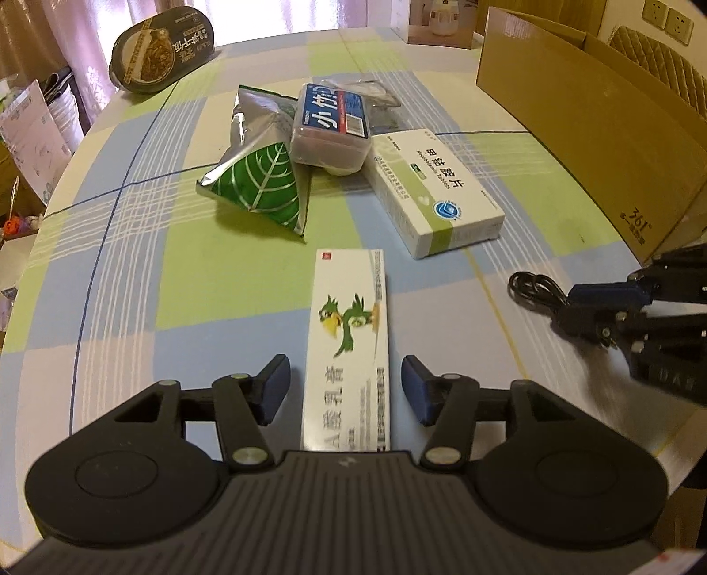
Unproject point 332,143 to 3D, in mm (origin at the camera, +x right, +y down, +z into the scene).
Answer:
(-11, -95, 209)

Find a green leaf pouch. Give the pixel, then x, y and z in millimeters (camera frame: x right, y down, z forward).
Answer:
(261, 186), at (-61, -68, 219)

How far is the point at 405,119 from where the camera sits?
320 mm

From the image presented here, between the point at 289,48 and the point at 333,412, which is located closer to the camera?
the point at 333,412

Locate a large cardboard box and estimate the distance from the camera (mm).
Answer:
(597, 133), 222 mm

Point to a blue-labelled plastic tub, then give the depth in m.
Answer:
[332, 124], 0.210 m

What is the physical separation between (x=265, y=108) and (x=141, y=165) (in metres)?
0.157

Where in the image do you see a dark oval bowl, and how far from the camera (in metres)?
(164, 55), 0.369 metres

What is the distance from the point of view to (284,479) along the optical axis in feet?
0.178

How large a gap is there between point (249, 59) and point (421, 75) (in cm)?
28.3

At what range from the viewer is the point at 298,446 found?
153 mm

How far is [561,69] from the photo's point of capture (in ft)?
0.752

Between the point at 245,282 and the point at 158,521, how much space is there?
0.179 metres

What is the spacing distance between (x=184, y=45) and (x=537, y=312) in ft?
1.990

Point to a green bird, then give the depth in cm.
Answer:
(348,323), 16.2 cm

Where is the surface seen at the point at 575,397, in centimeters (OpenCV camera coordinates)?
(14.0, 7.0, 16.0)

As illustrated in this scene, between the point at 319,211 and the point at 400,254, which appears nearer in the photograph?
the point at 400,254

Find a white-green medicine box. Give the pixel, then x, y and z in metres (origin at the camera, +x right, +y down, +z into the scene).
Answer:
(435,190), at (0.061, -0.065, 0.220)

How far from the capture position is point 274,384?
12.4 cm

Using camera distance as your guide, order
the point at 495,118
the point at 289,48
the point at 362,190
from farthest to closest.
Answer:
the point at 289,48, the point at 495,118, the point at 362,190

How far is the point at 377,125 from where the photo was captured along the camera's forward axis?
0.302 meters

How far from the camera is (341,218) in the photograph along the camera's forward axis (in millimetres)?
238

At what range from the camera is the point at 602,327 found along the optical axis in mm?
148
